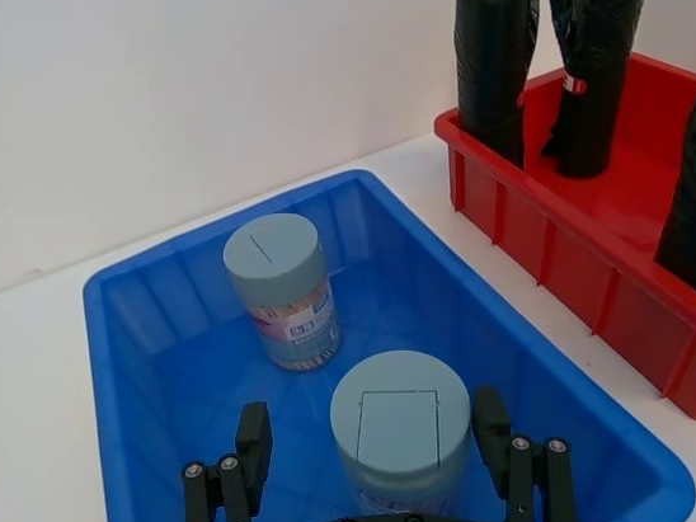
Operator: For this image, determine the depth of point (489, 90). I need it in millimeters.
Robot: 301 millimeters.
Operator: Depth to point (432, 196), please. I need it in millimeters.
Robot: Maybe 406 millimeters.
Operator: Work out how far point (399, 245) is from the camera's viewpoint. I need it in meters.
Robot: Looks like 0.288 meters.
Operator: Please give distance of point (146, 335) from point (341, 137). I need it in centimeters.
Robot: 23.7 centimeters
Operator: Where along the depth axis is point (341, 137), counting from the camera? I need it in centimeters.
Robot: Looks like 44.0 centimeters.
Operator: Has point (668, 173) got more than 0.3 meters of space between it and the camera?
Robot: yes
